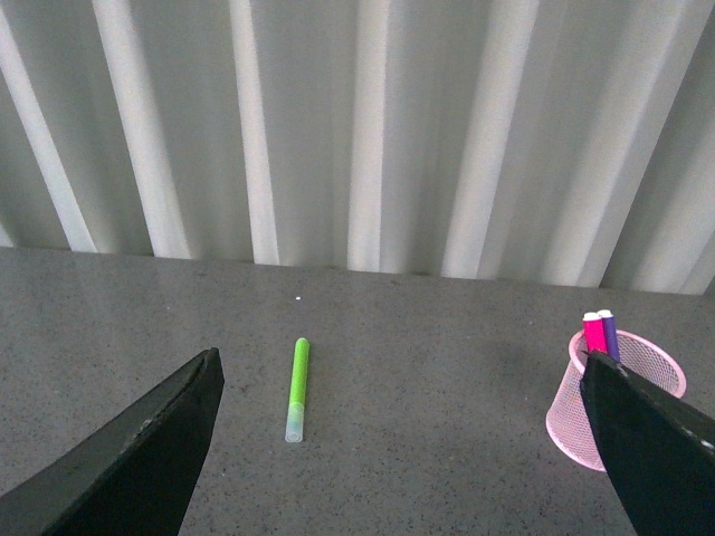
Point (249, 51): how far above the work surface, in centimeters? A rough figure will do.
30
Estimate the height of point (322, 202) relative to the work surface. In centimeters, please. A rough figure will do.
9
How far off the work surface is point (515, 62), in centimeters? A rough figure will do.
30
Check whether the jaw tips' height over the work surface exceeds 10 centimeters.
yes
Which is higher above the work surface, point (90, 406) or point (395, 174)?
point (395, 174)
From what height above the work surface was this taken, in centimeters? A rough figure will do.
35
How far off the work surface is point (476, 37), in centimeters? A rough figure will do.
32
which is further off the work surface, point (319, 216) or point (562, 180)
point (562, 180)
